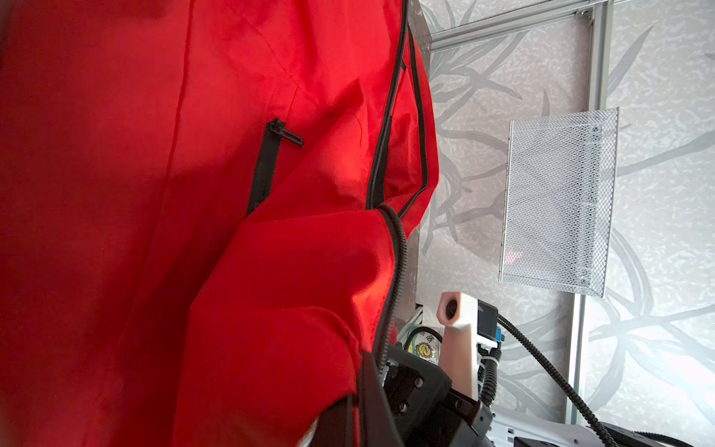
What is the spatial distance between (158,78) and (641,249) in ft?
2.763

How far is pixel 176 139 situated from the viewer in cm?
11.3

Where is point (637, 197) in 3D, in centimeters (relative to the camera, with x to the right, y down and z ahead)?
(62.0, -5.1, 55.2)

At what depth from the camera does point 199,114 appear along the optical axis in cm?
12.3

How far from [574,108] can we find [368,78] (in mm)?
614

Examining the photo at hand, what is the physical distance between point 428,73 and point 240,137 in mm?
697

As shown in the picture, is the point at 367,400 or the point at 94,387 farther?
the point at 94,387

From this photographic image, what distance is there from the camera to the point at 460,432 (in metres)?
0.173

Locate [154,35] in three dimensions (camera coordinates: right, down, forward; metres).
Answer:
(-0.079, -0.069, 0.099)

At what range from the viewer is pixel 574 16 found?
590 millimetres

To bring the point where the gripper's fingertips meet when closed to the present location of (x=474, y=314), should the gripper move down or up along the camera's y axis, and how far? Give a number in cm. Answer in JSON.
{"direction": "down", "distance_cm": 2.9}

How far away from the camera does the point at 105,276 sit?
0.317 ft

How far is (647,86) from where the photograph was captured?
1.778 ft

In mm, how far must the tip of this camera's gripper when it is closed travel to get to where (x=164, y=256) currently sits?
99

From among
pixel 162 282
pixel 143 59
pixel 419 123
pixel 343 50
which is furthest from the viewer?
pixel 419 123

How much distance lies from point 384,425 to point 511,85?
81.2 cm

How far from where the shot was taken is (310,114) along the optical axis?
0.231m

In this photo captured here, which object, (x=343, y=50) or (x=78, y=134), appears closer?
(x=78, y=134)

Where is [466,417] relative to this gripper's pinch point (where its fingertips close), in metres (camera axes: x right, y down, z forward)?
(0.081, 0.082, 0.089)

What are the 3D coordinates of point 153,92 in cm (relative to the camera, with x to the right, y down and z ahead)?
(-8.2, -5.0, 10.2)

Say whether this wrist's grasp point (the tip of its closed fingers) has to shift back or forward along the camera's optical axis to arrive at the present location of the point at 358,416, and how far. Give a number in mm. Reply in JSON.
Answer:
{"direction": "back", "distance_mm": 26}

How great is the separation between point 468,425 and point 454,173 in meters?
0.645

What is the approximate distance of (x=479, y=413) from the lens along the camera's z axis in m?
0.178

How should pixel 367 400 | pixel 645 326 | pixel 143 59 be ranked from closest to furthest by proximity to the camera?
pixel 367 400, pixel 143 59, pixel 645 326

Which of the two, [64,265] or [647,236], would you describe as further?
[647,236]

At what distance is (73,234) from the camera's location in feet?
0.287

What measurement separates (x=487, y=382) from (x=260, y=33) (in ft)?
1.019
